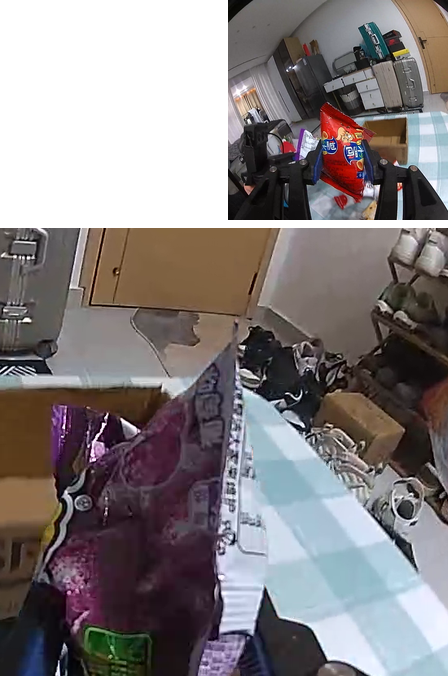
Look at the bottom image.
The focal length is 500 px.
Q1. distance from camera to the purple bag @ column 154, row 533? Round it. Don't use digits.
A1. Ten centimetres.

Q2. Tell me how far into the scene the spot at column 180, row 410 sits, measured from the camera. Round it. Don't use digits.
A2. Ten centimetres.

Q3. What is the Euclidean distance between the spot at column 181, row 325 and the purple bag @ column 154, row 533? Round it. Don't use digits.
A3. Two hundred sixty-seven centimetres.

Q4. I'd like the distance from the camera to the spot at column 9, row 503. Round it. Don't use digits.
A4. Forty-nine centimetres.

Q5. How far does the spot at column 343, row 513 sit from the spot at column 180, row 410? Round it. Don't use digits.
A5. Sixty-one centimetres.

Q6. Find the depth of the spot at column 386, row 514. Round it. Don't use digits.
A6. One hundred sixty-three centimetres.

